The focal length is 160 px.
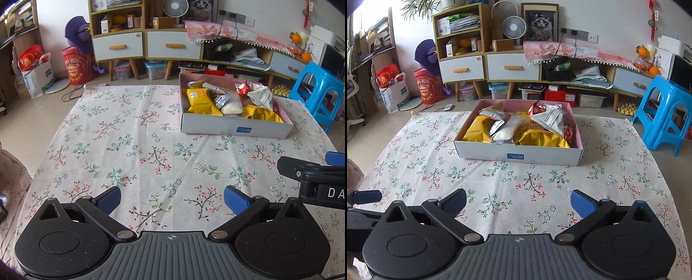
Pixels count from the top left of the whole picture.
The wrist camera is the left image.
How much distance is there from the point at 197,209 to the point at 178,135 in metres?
0.150

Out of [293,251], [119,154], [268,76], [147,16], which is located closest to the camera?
[293,251]

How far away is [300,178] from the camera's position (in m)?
0.106

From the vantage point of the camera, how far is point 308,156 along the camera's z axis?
0.280 m

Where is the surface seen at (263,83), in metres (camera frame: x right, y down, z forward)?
(0.819, -0.592, 1.206)

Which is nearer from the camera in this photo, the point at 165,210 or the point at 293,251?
the point at 293,251

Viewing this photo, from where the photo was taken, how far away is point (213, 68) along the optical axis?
104.9cm

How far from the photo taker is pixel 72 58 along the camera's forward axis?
950 mm

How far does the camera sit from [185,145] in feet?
0.967

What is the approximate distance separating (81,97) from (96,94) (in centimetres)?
5.0

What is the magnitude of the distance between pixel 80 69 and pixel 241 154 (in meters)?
1.351

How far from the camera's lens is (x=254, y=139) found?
1.004 feet

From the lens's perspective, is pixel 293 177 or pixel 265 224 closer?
pixel 265 224

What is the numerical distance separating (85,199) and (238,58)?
48.20 inches

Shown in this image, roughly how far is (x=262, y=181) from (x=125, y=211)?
224mm

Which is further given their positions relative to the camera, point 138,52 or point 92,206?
point 138,52

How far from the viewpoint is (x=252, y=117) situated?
276mm

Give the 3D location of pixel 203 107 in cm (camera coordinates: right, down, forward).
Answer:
(5.6, -7.8, 29.0)

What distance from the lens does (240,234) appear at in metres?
0.058

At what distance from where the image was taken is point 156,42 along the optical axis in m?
0.894

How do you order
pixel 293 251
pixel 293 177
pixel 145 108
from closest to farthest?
pixel 293 251
pixel 293 177
pixel 145 108

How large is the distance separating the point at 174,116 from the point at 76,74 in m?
1.212

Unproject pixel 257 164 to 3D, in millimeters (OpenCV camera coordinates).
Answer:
(151, 29, 261)
